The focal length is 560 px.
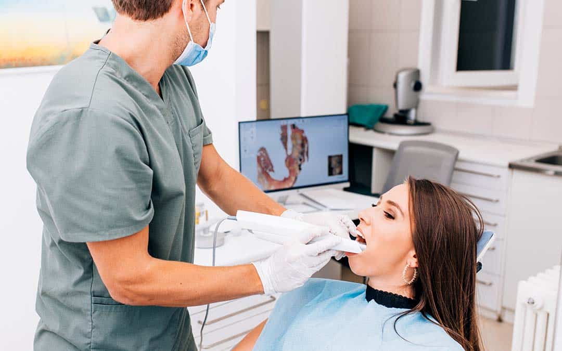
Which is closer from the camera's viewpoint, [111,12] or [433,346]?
[433,346]

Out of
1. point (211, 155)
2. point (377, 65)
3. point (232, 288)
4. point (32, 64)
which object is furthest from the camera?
point (377, 65)

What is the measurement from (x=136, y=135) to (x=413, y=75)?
2711 mm

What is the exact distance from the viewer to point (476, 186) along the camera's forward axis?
113 inches

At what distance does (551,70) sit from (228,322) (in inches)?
87.6

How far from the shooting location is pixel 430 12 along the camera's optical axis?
3.44m

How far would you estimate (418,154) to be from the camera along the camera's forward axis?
285cm

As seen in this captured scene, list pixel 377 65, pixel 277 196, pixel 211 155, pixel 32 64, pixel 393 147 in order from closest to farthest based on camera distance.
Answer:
pixel 211 155 < pixel 32 64 < pixel 277 196 < pixel 393 147 < pixel 377 65

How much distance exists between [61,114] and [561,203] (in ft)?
7.65

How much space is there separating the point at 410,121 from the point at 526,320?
1985 mm

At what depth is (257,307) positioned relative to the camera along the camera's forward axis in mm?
1970

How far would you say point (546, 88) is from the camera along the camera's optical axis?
3.03m

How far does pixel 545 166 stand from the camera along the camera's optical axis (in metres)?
2.62

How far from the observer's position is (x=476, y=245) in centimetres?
128

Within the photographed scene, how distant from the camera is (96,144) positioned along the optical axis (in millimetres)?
970

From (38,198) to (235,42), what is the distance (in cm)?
136

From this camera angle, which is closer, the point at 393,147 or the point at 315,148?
the point at 315,148

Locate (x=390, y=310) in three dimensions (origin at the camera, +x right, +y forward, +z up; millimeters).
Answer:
(258, 1330, -318)

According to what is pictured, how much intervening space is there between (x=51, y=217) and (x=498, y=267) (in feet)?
7.88

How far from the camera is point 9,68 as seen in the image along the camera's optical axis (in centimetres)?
177

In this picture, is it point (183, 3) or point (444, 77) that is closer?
point (183, 3)

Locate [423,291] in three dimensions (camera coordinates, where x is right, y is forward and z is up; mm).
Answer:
(330, 1302, -268)

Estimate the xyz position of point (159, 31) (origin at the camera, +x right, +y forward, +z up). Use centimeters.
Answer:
(-24, 112, 29)
